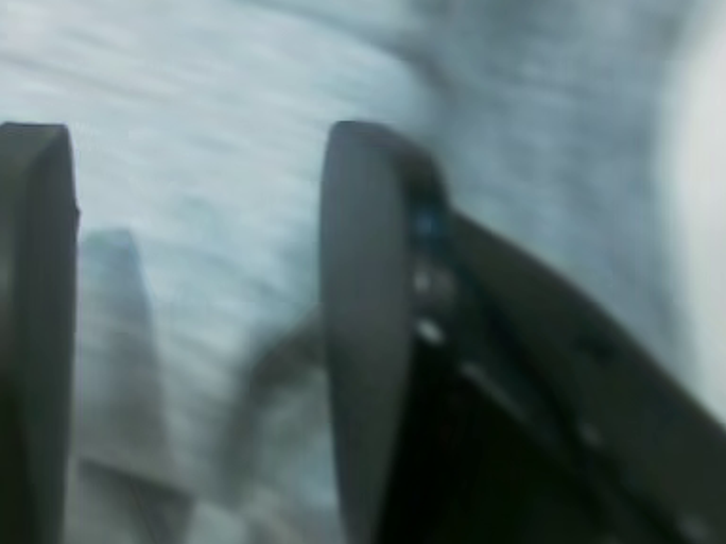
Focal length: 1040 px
What depth does the camera see the surface at (645, 142) at? 179mm or so.
What is the true 3D distance from the surface at (426, 407) to the surface at (645, 142)? They're about 107mm apart.
Where along the depth axis is the surface at (594, 442), counting from the camera? Roughly 70mm from the viewpoint.
Let me check the distance from the surface at (594, 442) to the surface at (615, 29). Just about 121mm.
